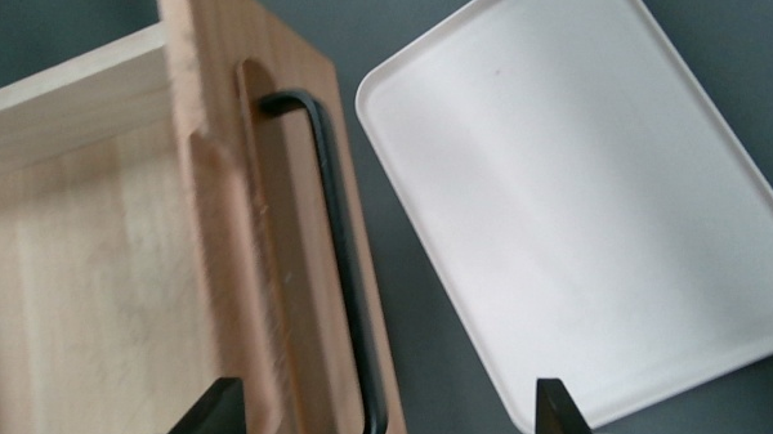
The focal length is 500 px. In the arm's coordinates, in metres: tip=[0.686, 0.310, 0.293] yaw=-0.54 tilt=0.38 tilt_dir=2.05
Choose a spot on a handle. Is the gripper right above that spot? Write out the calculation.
Handle: pixel (278, 103)
Going straight down, the gripper lands at: (519, 296)
Offset right in the image ≈ -0.071 m
Offset up in the image ≈ 0.113 m
Image right, in the arm's axes = (cos(yaw), sin(yaw)) = (cos(-0.54), sin(-0.54)) = (0.858, -0.514)
Image up, in the arm's axes = (-sin(yaw), cos(yaw)) = (0.514, 0.858)
Move = offset right · image right + offset up · image up = -0.071 · (0.858, -0.514) + 0.113 · (0.514, 0.858) = (-0.003, 0.133) m
Goal = tip + move = (0.686, 0.310) + (-0.003, 0.133) = (0.683, 0.443) m
Distance to move = √((-0.003)² + 0.133²) = 0.133 m
Lined up (within 0.02 m)? 0.133 ≥ 0.02, so no
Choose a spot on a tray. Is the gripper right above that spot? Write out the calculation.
Tray: pixel (617, 254)
Going straight down, the gripper lands at: (519, 296)
Offset right in the image ≈ 0.085 m
Offset up in the image ≈ 0.036 m
Image right, in the arm's axes = (cos(yaw), sin(yaw)) = (cos(-0.54), sin(-0.54)) = (0.858, -0.514)
Image up, in the arm's axes = (-sin(yaw), cos(yaw)) = (0.514, 0.858)
Move = offset right · image right + offset up · image up = 0.085 · (0.858, -0.514) + 0.036 · (0.514, 0.858) = (0.091, -0.013) m
Goal = tip + move = (0.686, 0.310) + (0.091, -0.013) = (0.777, 0.297) m
Distance to move = √(0.091² + (-0.013)²) = 0.092 m
Lined up (within 0.02 m)? 0.092 ≥ 0.02, so no
